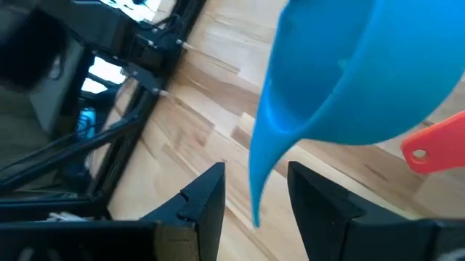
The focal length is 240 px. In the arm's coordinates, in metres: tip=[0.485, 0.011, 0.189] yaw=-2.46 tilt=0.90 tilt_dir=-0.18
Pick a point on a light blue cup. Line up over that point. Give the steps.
Light blue cup: at (367, 64)
Where the gripper would land: (260, 171)
Offset right in the picture ≈ 0.054 m
Offset up in the picture ≈ 0.021 m
Picture right, in the arm's axes = (cos(yaw), sin(yaw)) = (cos(-2.46), sin(-2.46)) = (-0.777, -0.630)
Picture up, in the arm's axes = (-sin(yaw), cos(yaw)) = (0.630, -0.777)
Move = offset right · picture right + offset up · picture up = 0.054 · (-0.777, -0.630) + 0.021 · (0.630, -0.777) = (-0.029, -0.050) m
Target = tip + move = (0.485, 0.011) + (-0.029, -0.050) = (0.456, -0.039) m
Distance to move = √((-0.029)² + (-0.050)²) = 0.058 m
Lined up before moving (within 0.02 m)? 0.058 ≥ 0.02, so no
